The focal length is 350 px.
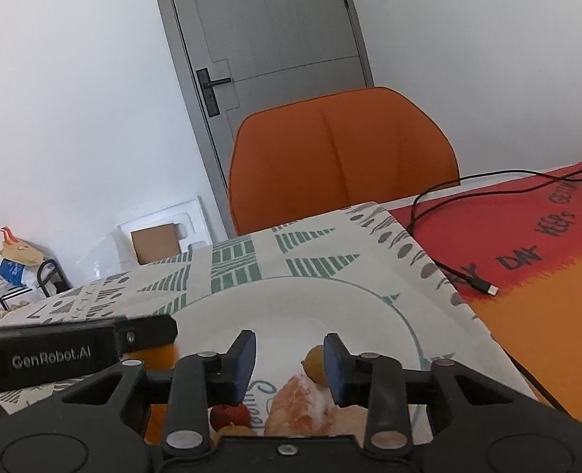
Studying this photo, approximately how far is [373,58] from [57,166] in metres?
1.65

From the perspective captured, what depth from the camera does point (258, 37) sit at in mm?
1414

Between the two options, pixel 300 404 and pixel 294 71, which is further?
pixel 294 71

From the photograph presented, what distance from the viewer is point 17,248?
1468 millimetres

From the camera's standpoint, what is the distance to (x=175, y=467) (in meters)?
0.05

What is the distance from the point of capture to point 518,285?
252 millimetres

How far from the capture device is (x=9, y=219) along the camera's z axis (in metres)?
1.51

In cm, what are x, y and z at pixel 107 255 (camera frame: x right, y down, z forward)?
(-87.3, 8.2, 149.6)

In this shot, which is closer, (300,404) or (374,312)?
(300,404)

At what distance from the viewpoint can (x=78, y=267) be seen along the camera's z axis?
1672mm

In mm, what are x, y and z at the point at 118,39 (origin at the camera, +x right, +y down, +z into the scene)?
(-811, -952, 1317)

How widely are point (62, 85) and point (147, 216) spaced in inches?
32.99

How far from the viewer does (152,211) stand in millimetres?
1642

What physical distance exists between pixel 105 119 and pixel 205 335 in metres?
1.59

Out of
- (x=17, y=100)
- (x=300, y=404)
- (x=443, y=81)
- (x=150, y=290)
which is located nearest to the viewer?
(x=300, y=404)

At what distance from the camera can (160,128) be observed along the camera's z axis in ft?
4.95

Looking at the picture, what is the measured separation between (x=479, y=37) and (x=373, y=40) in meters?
0.76

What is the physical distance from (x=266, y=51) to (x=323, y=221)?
1.29 metres

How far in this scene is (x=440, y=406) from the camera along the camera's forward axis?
71mm

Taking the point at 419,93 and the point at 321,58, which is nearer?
the point at 419,93

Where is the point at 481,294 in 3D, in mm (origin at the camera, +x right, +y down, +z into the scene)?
(160, 46, 257)

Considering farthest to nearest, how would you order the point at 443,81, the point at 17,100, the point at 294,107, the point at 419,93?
the point at 17,100
the point at 419,93
the point at 443,81
the point at 294,107

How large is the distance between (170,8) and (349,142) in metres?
1.24
